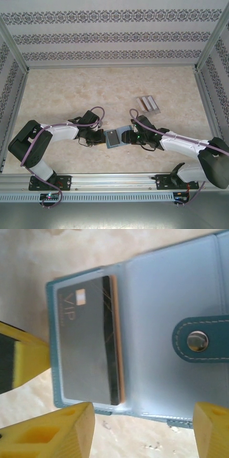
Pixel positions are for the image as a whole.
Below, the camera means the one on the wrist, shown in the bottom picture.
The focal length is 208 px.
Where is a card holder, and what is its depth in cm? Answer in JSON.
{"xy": [185, 300], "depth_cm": 11.0}
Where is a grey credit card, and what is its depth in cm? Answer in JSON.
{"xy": [85, 342], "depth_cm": 14.7}
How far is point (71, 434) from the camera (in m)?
0.07
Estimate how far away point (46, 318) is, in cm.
18.5
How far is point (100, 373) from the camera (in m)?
0.14
